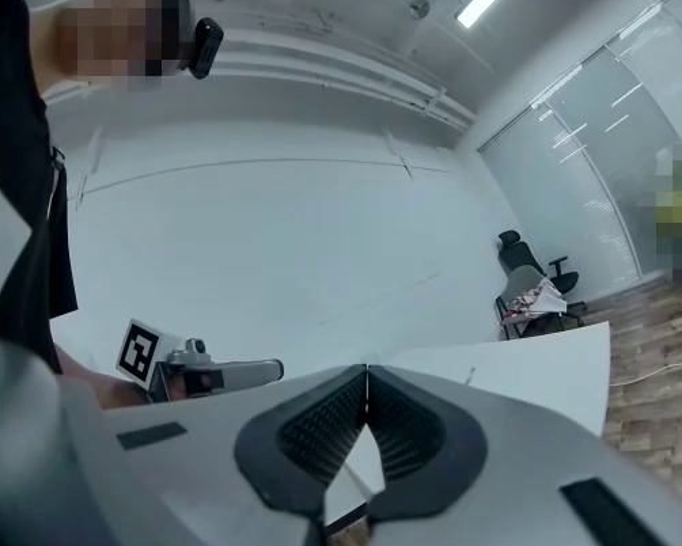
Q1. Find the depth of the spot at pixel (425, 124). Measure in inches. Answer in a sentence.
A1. The z-distance from the camera to the spot at pixel (425, 124) is 89.3 inches.

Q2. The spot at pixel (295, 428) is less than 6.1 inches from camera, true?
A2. yes

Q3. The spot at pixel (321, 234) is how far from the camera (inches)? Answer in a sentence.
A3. The camera sees the spot at pixel (321, 234) at a depth of 46.3 inches.

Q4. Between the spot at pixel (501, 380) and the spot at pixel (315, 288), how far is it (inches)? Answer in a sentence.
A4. The actual distance between the spot at pixel (315, 288) and the spot at pixel (501, 380) is close to 34.7 inches.

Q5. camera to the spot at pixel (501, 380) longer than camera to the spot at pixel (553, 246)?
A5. no

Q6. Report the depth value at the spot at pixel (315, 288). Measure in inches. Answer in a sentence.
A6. The camera sees the spot at pixel (315, 288) at a depth of 42.1 inches.

